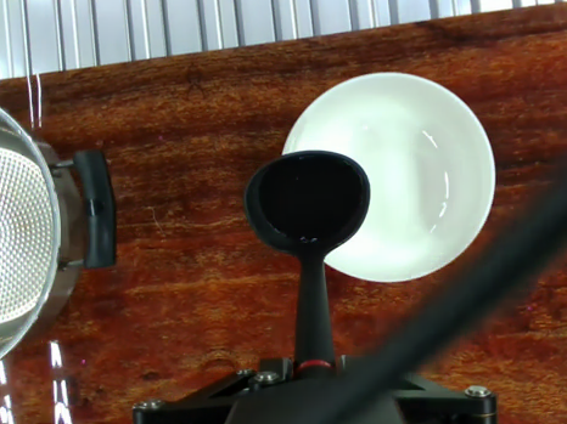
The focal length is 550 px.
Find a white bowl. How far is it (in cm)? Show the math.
Position in the image: (388, 119)
Edge pixels: (359, 77), (434, 269)
Span in the image = √((434 − 359)² + (269 − 77)²) = 206 px
Physical span ≈ 18.0 cm
Distance from the camera = focal length × physical span ÷ span in the image = 550 × 18.0 ÷ 206 = 48.1 cm
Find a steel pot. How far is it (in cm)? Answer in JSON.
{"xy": [15, 231], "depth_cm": 59.1}
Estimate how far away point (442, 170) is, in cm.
53.1
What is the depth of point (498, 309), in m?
0.537
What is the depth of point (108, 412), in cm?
58.8
